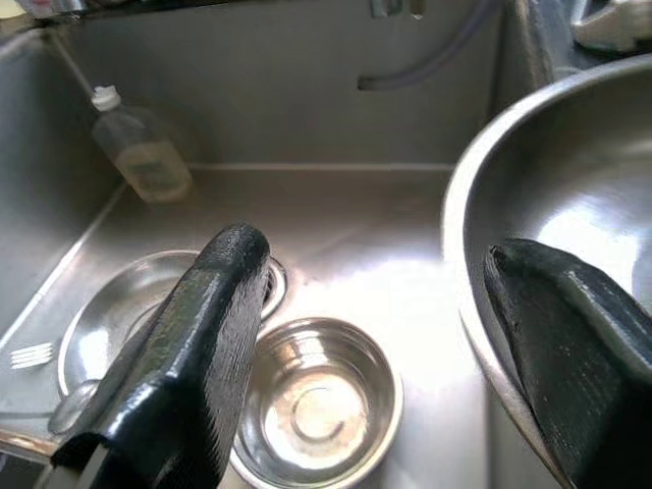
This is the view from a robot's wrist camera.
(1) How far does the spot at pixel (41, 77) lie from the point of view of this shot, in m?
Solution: Close to 0.497 meters.
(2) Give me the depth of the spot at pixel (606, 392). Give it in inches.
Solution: Maybe 2.3 inches.
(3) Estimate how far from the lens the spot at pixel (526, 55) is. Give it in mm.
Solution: That's 228 millimeters.
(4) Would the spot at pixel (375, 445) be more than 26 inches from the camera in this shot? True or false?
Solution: False.
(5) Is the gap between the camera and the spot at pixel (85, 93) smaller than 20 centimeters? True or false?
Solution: False.
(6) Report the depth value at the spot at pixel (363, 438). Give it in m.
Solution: It's about 0.321 meters away.
